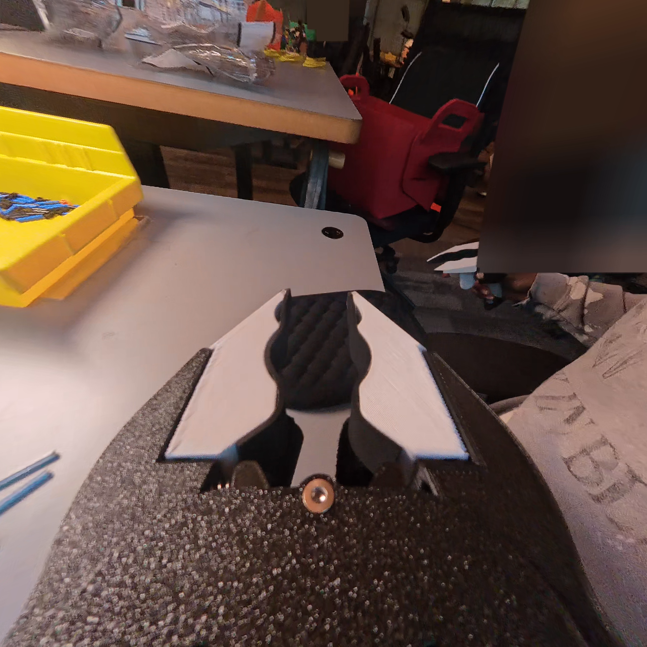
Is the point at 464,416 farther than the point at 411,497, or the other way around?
the point at 464,416

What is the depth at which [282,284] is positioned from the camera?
1.088 feet

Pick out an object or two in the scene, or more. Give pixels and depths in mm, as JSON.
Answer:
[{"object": "desk", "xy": [227, 252], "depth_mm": 359}, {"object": "red bag", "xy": [385, 157], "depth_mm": 749}, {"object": "yellow bin", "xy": [87, 224], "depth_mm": 278}]

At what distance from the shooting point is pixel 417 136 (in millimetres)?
719

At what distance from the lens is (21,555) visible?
0.479 ft

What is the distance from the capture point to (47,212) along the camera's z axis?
341 mm

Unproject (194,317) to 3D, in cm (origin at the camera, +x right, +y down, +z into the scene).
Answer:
(-13.1, -0.6, 27.6)

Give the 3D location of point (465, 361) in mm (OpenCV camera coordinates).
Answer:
(181, 48, 345)

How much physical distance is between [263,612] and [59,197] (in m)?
0.512

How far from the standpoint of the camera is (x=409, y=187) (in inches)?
32.28

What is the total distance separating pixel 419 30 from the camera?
0.984 m

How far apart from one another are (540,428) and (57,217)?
1.832ft

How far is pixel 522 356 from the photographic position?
367 millimetres

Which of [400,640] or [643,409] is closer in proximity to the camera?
[400,640]

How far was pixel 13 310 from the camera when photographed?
0.249 meters

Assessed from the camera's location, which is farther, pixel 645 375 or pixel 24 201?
pixel 24 201

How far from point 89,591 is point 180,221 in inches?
16.93

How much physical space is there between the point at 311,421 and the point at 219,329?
0.129 meters
